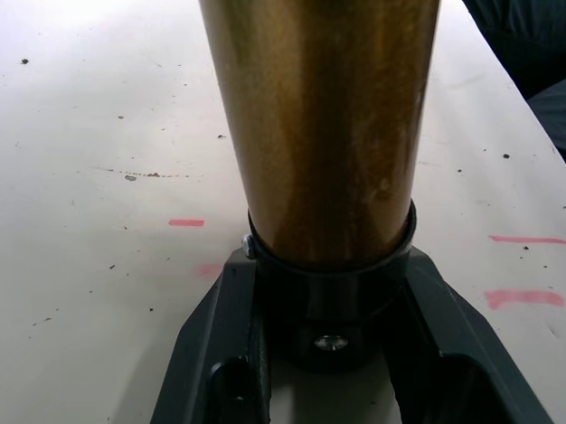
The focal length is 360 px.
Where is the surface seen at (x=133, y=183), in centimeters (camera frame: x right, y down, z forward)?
(-5.2, -1.0, 12.2)

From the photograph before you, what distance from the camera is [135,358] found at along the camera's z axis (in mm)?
84

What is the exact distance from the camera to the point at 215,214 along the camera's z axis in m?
0.11

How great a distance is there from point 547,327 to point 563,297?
0.040ft

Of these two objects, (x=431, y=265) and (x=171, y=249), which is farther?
(x=171, y=249)

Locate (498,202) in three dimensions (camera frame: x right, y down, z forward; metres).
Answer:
(0.071, -0.003, 0.116)

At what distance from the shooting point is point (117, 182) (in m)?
0.12

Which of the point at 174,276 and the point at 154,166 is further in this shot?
the point at 154,166

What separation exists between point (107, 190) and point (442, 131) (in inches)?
5.03

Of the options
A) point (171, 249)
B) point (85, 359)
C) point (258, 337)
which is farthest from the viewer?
point (171, 249)

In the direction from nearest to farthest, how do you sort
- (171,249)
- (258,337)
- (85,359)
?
(258,337), (85,359), (171,249)

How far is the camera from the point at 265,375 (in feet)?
0.21

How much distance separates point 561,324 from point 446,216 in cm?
4.1

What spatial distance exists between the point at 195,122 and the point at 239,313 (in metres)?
0.10

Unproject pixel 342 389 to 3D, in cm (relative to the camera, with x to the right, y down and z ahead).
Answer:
(1.3, 4.0, 8.0)

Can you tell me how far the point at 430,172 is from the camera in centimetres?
12.7

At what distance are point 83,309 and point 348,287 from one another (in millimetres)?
72

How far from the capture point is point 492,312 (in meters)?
0.09

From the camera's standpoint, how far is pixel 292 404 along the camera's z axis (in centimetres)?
7.9

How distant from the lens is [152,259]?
10.2 centimetres

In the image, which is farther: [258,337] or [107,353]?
[107,353]

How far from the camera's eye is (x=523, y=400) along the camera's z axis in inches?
2.13
